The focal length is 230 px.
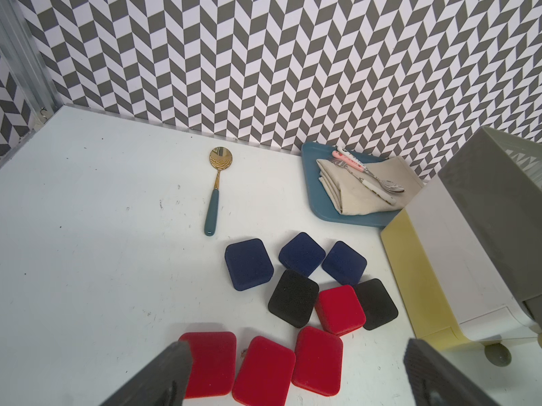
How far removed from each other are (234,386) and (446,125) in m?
0.614

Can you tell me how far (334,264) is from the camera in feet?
1.137

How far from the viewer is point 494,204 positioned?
0.235 meters

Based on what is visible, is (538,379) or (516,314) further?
(538,379)

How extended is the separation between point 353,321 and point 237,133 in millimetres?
401

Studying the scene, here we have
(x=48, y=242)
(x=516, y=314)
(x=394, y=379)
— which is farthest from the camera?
(x=48, y=242)

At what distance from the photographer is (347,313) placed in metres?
0.295

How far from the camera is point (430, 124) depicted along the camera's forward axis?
19.41 inches

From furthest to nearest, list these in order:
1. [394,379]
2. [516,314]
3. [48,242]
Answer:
[48,242]
[394,379]
[516,314]

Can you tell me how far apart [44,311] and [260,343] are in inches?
9.08

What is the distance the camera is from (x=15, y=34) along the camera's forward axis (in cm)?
37.2

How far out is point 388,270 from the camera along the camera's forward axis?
0.383m

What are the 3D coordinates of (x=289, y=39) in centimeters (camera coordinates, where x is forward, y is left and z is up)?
(38.8, -3.3, 24.9)

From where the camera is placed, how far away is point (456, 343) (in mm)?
252

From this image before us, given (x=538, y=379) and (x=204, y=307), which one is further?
(x=538, y=379)

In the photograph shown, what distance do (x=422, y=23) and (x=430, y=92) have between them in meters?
0.124

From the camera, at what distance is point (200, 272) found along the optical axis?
0.311 m

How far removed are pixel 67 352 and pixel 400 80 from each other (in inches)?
23.86

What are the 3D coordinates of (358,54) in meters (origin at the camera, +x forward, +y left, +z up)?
(0.401, -0.154, 0.240)

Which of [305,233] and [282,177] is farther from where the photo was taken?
[282,177]

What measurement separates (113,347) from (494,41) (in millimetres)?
696

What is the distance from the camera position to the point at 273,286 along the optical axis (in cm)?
32.0

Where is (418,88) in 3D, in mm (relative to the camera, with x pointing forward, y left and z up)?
(438, -289, 208)
